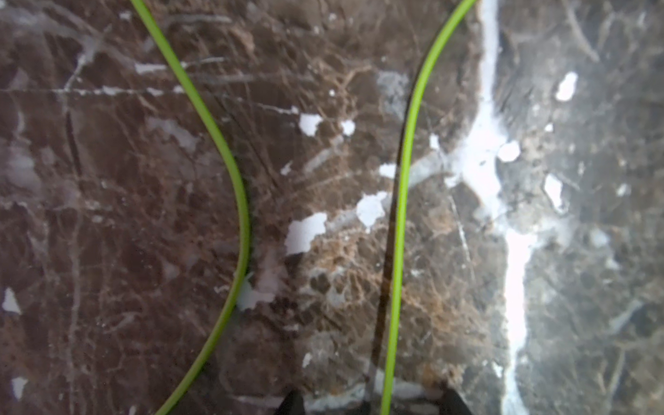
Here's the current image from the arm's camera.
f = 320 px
Which is closest to the camera between the surface at (72, 128) and the surface at (598, 218)? surface at (598, 218)
What's the depth of the surface at (129, 151) in this frame in cm? Just the number. 10.1
Say whether the surface at (208, 82) is located less than 7 cm from the camera that shot this. nope
does the surface at (399, 408) sit further than 6 cm away from the lens yep
Tell me how far into the scene the surface at (477, 272) sits, measured from the camera. (in cm) Just the number. 8.4
How far does the surface at (426, 56) lie from the point of view of this shot in cm? Just the number. 8.2
